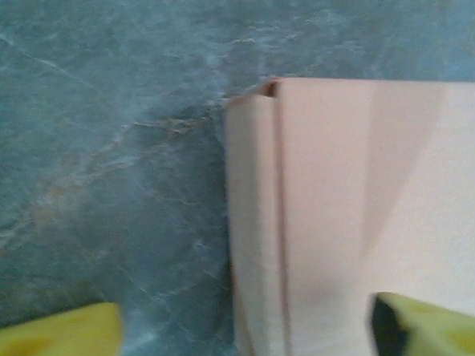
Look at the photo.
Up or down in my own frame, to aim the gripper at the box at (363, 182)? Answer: Up.
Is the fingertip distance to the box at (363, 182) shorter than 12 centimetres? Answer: Yep.
